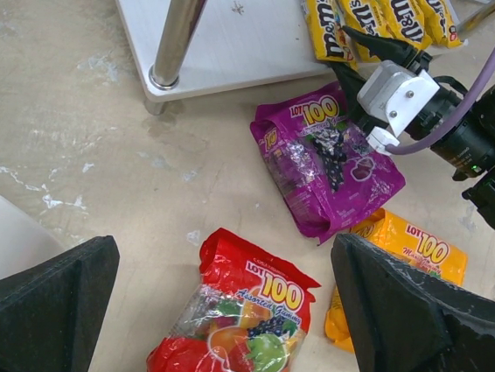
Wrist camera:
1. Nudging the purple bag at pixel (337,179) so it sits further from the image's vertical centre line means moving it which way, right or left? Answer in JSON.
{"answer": "right"}
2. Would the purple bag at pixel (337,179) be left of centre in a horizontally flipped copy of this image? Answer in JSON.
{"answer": "yes"}
